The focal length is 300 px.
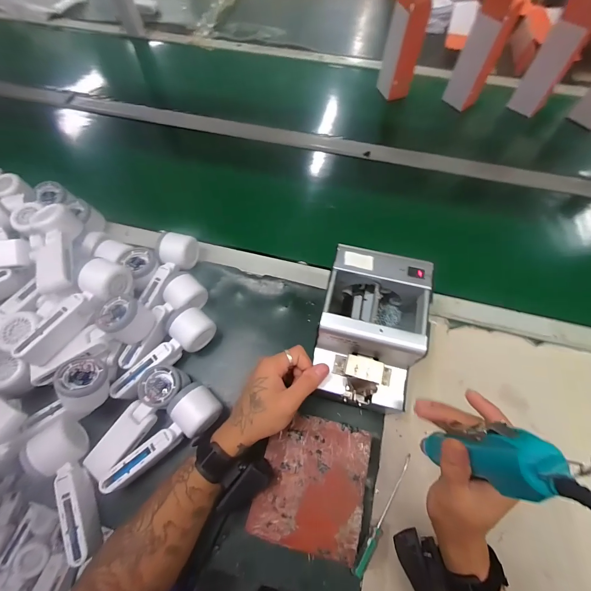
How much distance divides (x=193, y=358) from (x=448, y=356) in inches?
15.84

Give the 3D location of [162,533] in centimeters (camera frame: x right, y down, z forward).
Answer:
(-14.6, 26.0, 33.3)

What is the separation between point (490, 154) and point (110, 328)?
978 mm

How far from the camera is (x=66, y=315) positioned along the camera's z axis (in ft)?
1.32

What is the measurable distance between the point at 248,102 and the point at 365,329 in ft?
3.02

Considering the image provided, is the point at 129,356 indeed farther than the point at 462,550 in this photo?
Yes

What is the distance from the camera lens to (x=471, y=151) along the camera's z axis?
84.0 cm

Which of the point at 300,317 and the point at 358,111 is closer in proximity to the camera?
the point at 300,317

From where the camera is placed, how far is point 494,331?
487 mm

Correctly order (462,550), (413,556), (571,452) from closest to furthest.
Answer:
(462,550) < (413,556) < (571,452)

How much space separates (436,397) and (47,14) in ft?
4.92

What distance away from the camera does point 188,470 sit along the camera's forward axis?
35.3 centimetres

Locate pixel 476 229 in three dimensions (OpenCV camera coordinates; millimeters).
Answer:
(464, -170, 782)

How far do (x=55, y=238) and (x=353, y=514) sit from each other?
555 millimetres

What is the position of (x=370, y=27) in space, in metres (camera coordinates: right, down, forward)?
(0.277, -0.990, 1.127)

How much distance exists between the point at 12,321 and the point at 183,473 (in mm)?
310

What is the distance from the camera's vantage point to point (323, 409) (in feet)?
1.45

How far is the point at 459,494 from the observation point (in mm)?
265

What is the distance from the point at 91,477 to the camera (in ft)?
1.31

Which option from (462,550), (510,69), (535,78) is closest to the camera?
(462,550)

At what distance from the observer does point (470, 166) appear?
24.90 inches

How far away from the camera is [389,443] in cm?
43.2

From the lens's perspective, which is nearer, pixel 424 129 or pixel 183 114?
pixel 183 114
